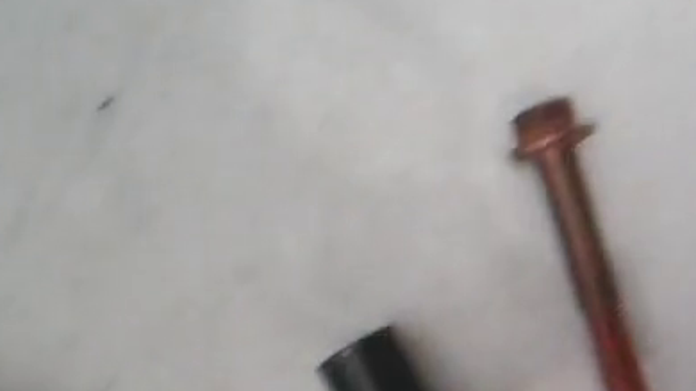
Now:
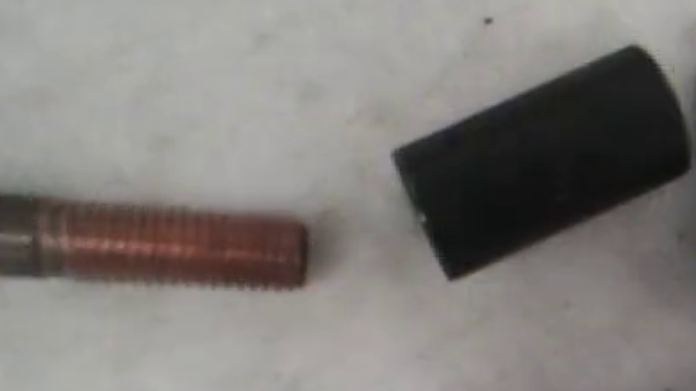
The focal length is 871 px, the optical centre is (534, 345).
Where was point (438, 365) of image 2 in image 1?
out of view
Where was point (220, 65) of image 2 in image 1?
out of view
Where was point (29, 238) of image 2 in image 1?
out of view
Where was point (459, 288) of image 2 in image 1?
out of view
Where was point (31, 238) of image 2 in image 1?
out of view
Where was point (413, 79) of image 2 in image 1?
out of view
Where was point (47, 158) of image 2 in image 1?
out of view
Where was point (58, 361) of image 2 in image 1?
out of view
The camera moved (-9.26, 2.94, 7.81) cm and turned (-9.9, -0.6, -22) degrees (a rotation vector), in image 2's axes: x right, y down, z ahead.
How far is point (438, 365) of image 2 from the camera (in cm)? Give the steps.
In image 1: out of view, so can't triangulate
Depth by eye ≈ 12.2 cm
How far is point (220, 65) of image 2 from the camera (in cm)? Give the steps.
In image 1: out of view, so can't triangulate
Depth by eye ≈ 11.1 cm
